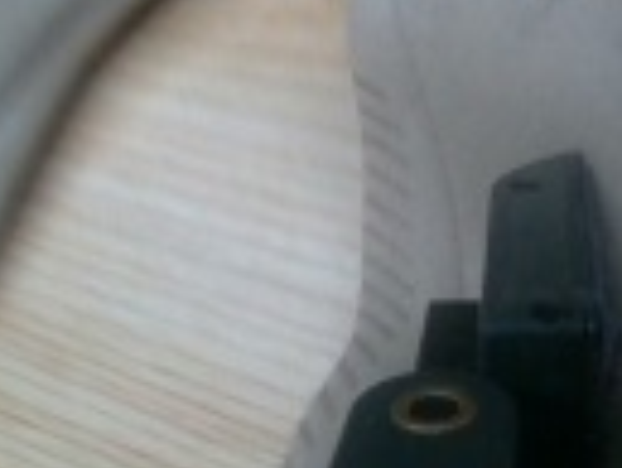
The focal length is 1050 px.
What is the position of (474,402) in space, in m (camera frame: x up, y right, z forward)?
(-0.011, 0.011, 0.068)

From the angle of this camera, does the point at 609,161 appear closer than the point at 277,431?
Yes

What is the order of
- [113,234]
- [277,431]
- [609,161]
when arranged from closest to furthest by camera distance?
[609,161] → [277,431] → [113,234]

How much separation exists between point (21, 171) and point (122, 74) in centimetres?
2.1

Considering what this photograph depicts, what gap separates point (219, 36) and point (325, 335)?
57 mm

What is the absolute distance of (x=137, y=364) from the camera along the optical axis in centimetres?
14.1

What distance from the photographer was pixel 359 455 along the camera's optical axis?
6.5 centimetres

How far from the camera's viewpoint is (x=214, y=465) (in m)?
0.131

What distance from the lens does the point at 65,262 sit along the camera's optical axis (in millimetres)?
152

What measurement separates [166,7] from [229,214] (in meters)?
0.042

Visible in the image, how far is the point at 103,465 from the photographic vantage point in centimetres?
13.5

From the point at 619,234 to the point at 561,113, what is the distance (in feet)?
0.045

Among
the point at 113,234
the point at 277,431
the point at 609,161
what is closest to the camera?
the point at 609,161

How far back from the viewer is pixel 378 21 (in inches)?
4.67

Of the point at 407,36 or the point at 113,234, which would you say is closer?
the point at 407,36

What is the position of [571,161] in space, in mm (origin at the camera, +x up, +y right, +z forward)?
(7, 24, 93)

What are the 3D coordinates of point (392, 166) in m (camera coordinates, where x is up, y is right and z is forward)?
(0.008, 0.010, 0.118)

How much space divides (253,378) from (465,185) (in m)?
0.044

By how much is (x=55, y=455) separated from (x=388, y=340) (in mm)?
45

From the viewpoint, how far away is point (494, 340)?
7.1 cm

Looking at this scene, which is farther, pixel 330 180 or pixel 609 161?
pixel 330 180

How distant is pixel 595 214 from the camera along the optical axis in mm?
90

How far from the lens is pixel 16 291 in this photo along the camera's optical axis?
15.2cm
